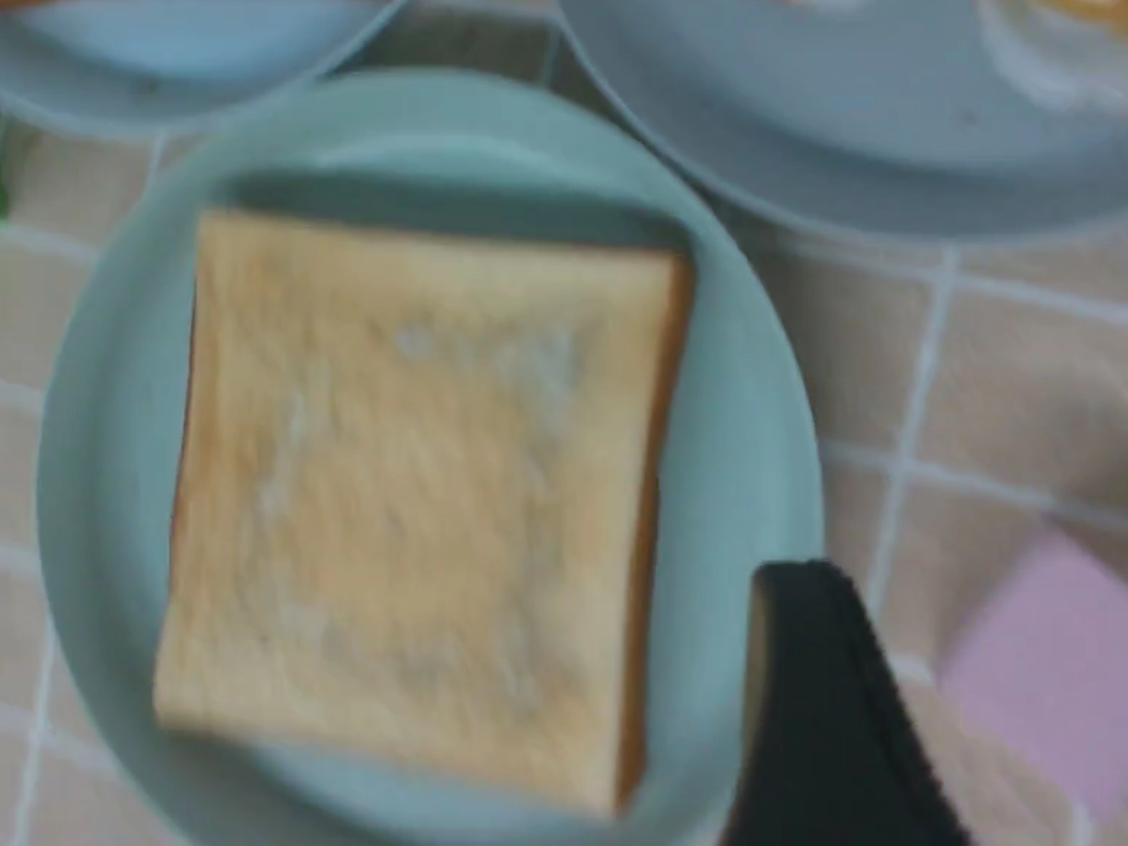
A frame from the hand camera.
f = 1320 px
Side to side, the width of the toast at (415, 512) is about 0.114 m.
The camera is separated from the plate at (415, 149) by 0.316 m.
In the real scene, the toast at (415, 512) and the plate at (415, 149) are separated by 0.087 m, point to point.
